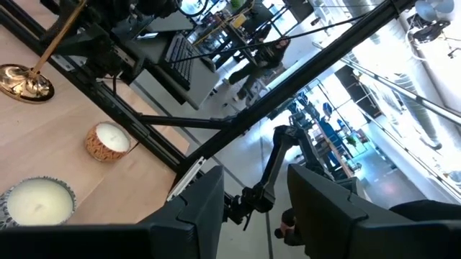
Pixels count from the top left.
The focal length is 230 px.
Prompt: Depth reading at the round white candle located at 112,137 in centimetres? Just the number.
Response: 36.1

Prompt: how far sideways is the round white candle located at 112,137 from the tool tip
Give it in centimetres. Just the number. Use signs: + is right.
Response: -19.7

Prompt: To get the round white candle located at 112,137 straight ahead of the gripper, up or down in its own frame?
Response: down

